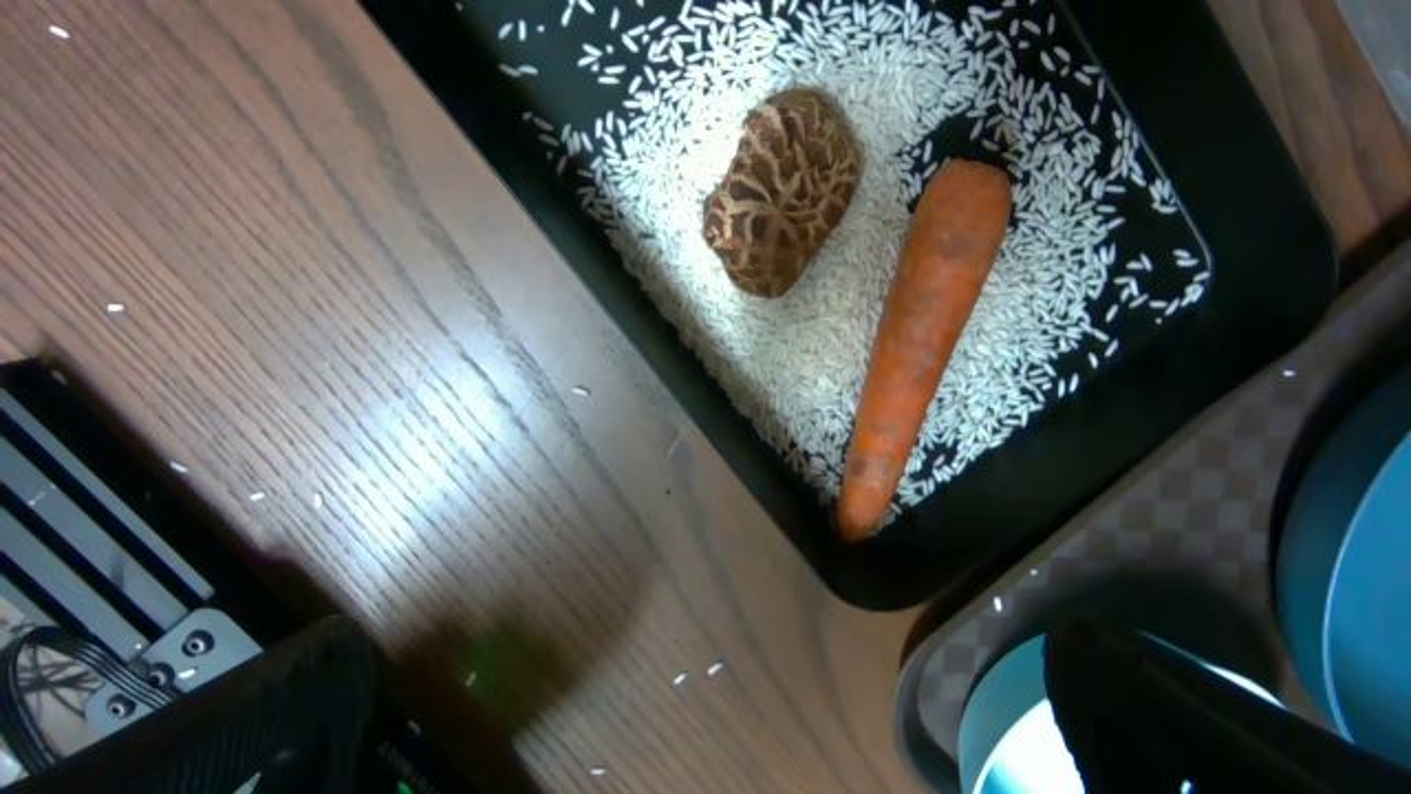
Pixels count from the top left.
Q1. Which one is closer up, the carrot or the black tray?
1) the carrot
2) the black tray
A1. 1) the carrot

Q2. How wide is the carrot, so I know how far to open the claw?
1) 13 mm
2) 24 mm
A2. 2) 24 mm

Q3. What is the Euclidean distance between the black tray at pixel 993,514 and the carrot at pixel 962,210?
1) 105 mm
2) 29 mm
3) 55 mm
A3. 1) 105 mm

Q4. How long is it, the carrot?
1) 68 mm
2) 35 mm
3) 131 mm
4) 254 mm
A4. 3) 131 mm

